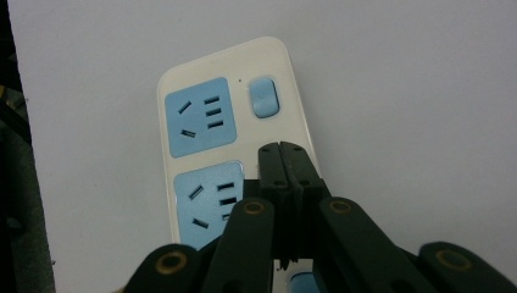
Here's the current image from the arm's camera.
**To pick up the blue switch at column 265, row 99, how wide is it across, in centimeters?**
Approx. 1.2 cm

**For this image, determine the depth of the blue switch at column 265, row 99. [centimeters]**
Approx. 11.8 cm

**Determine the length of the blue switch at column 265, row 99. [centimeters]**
Approx. 1.9 cm

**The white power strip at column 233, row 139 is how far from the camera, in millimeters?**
Approx. 119 mm

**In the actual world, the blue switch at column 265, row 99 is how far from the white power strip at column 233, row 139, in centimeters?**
Approx. 2.3 cm

